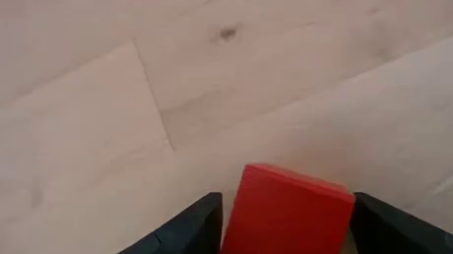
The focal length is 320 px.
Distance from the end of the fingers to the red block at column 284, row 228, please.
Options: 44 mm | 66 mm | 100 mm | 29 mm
29 mm
